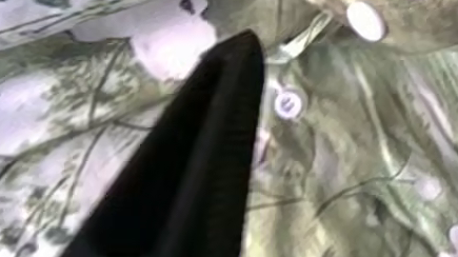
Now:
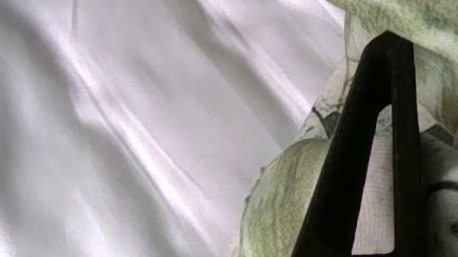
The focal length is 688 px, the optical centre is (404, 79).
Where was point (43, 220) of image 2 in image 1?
out of view
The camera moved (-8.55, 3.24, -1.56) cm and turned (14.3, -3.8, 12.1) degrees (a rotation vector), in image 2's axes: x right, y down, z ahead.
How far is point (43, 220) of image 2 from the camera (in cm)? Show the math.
In image 1: out of view, so can't triangulate
Depth by eye ≈ 26.4 cm
